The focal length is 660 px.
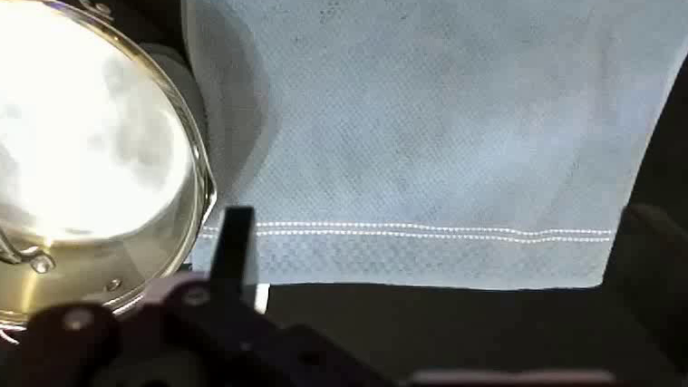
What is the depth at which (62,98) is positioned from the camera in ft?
1.700

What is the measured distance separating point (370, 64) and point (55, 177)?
279 millimetres

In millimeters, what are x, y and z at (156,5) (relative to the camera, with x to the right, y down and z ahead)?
(-146, -146, 506)

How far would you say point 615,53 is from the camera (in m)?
0.572

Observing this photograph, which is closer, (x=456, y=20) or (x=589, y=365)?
(x=456, y=20)

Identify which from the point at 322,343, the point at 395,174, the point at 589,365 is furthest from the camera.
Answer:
the point at 589,365

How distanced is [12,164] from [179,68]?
171mm

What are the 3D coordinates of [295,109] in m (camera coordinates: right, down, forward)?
(-0.041, -0.071, 0.555)

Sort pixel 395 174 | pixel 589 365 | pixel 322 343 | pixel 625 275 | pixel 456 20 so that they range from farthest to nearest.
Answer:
pixel 589 365 → pixel 395 174 → pixel 456 20 → pixel 625 275 → pixel 322 343

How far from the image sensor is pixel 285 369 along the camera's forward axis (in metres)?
0.090

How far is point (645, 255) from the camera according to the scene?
150 millimetres

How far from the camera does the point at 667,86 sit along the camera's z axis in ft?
1.947

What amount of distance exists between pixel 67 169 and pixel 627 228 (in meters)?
0.489

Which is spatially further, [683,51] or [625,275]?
[683,51]

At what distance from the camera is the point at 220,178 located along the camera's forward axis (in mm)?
574

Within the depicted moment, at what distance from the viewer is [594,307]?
69.3 centimetres

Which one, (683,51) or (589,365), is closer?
(683,51)

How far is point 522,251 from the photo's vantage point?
0.651 m

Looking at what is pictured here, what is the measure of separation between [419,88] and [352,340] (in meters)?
0.264

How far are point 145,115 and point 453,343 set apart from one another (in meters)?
0.382

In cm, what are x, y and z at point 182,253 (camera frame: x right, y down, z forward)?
(-11.7, 4.3, 48.0)

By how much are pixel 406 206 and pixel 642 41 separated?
0.799ft

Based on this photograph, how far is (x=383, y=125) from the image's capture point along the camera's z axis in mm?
571
